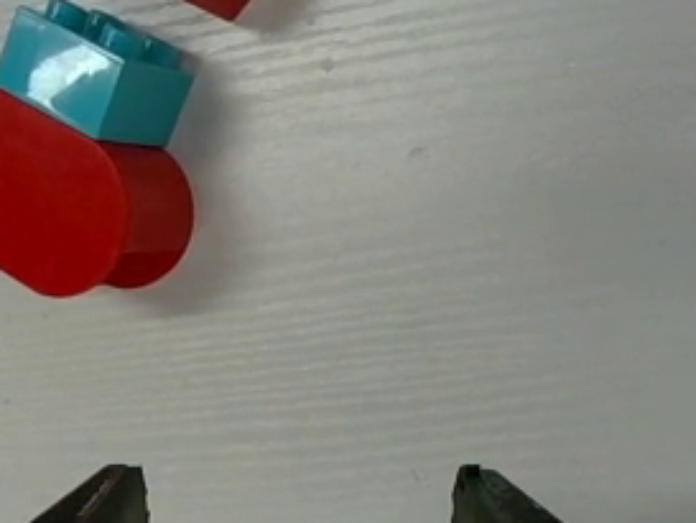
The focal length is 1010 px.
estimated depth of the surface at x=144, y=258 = 24 centimeters.
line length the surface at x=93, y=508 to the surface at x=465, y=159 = 13 centimeters.
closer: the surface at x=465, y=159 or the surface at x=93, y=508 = The surface at x=93, y=508.
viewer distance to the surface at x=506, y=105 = 22 centimeters.
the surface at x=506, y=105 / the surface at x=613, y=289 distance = 5 centimeters.
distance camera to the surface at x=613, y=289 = 22 centimeters.
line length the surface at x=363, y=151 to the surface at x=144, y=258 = 6 centimeters.
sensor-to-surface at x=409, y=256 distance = 23 centimeters.
